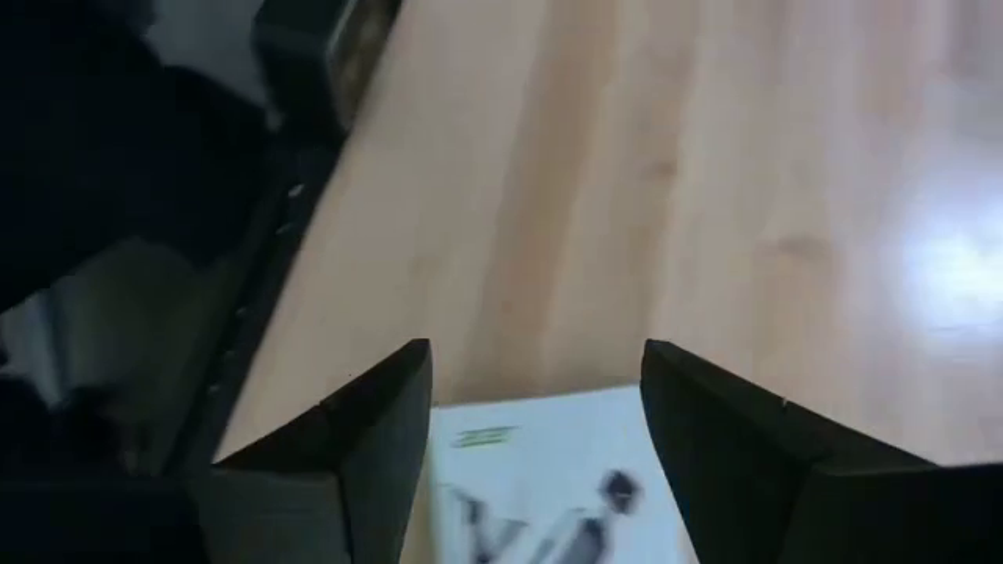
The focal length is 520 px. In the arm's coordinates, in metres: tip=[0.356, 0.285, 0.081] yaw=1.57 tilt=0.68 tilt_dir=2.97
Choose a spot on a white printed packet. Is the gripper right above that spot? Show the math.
White printed packet: pixel (539, 473)
Going straight down, the gripper lands at: (502, 398)
Offset right in the image ≈ 0.012 m
Offset up in the image ≈ -0.024 m
Image right, in the arm's axes = (cos(yaw), sin(yaw)) = (cos(1.57), sin(1.57)) = (0.001, 1.000)
Image up, in the arm's axes = (-sin(yaw), cos(yaw)) = (-1.000, 0.001)
Move = offset right * image right + offset up * image up = 0.012 * (0.001, 1.000) + (-0.024) * (-1.000, 0.001) = (0.024, 0.012) m
Goal = tip + move = (0.356, 0.285) + (0.024, 0.012) = (0.380, 0.297) m
Length of the move = sqrt(0.024^2 + 0.012^2) = 0.027 m
Lined up (within 0.02 m)? 0.027 >= 0.02, so no
